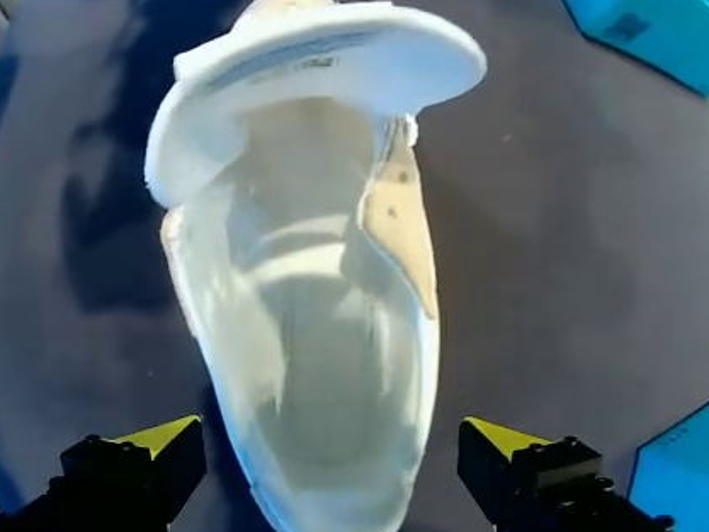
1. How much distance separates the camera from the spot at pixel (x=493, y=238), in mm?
roughly 223 mm
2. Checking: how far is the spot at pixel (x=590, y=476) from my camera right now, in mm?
roughly 61 mm
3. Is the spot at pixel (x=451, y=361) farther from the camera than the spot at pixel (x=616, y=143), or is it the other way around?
the spot at pixel (x=616, y=143)
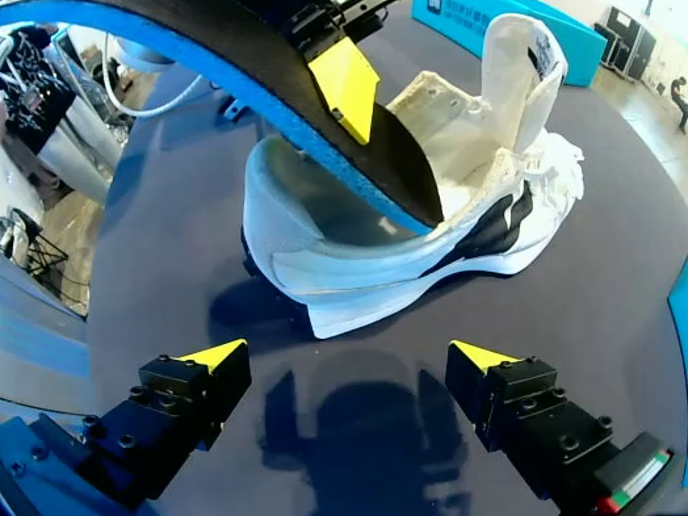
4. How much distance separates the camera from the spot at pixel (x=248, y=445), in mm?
roughly 154 mm
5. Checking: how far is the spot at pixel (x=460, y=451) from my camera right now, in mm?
roughly 142 mm
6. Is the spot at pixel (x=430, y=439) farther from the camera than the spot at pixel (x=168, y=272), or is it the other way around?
the spot at pixel (x=168, y=272)
